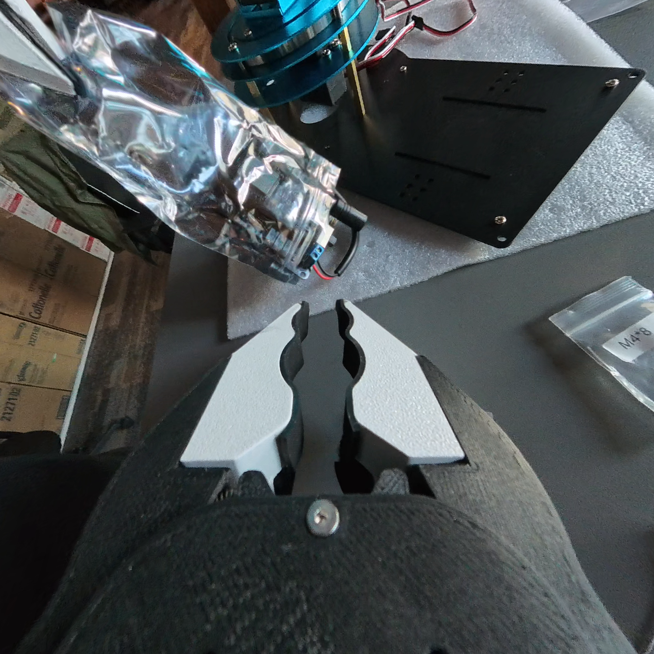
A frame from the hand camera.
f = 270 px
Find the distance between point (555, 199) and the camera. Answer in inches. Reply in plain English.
Relative to the camera, point (555, 199) sits at a depth of 5.8 in.
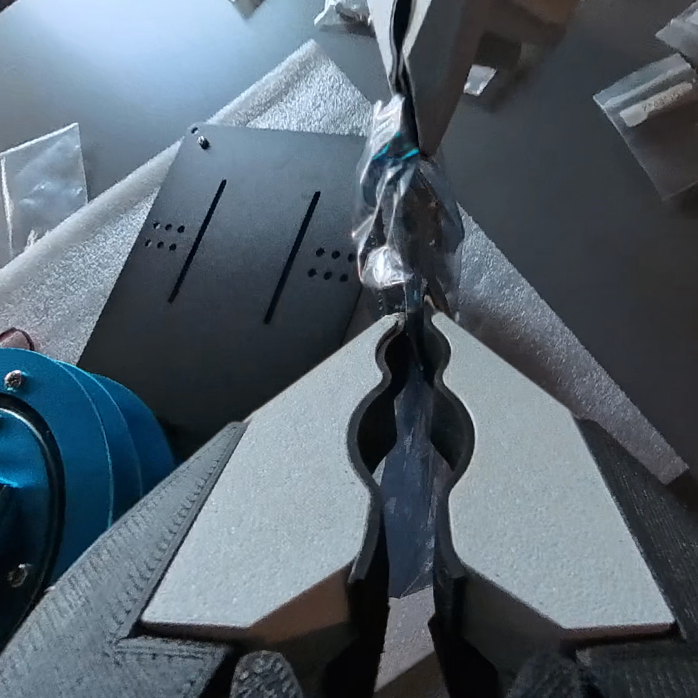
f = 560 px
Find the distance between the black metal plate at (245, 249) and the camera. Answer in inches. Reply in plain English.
Relative to the camera, the black metal plate at (245, 249) sits at a depth of 10.6 in.
